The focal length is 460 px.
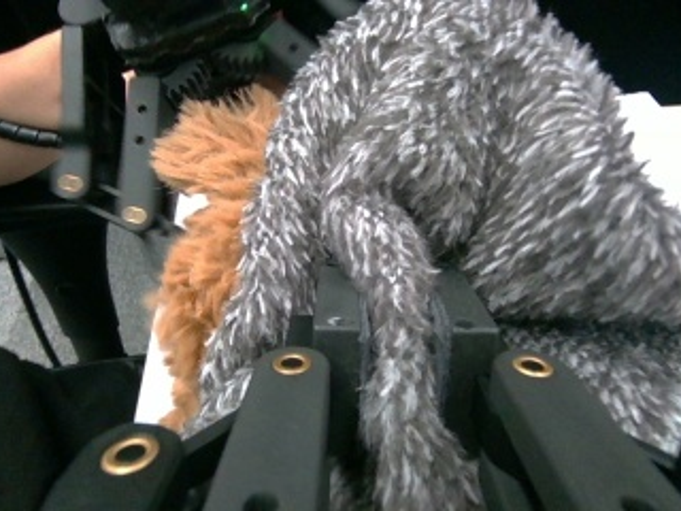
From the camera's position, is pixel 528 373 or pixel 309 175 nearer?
pixel 528 373

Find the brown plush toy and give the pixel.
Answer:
(224, 211)

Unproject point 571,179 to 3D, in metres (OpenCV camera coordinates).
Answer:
(0.041, -0.014, 0.083)

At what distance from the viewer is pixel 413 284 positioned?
0.269 ft

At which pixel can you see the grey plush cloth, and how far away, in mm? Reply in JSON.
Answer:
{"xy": [441, 192], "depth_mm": 88}

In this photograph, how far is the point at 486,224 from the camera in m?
0.093

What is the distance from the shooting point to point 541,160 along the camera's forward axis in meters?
0.086

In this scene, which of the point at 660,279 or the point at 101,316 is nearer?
the point at 660,279

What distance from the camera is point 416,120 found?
0.282ft

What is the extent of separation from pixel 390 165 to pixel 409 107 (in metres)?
0.011

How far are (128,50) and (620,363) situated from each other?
6.42 inches

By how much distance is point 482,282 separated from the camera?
9.3cm

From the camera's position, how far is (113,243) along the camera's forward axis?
1286 mm

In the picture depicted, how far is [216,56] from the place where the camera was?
0.512ft

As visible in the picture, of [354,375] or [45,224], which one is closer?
[354,375]

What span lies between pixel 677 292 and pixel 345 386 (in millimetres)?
63

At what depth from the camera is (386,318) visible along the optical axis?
80 mm

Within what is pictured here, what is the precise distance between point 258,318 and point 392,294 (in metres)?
0.027

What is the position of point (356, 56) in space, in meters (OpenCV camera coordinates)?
(0.003, -0.041, 0.095)
